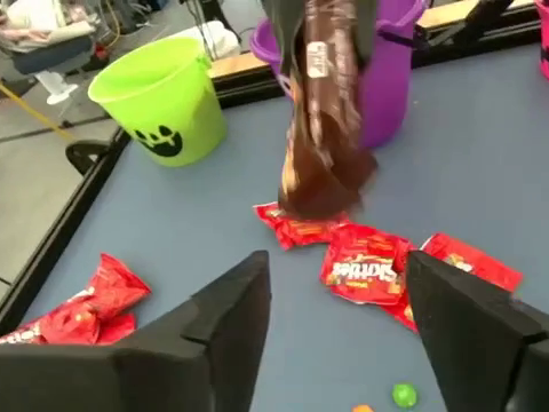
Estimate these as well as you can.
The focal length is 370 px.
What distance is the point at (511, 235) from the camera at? 27.9 cm
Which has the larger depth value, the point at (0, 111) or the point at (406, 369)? the point at (0, 111)
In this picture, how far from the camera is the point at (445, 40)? 46.1 cm
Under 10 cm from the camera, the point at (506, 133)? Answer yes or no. no
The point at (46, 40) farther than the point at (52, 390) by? 240.5 cm
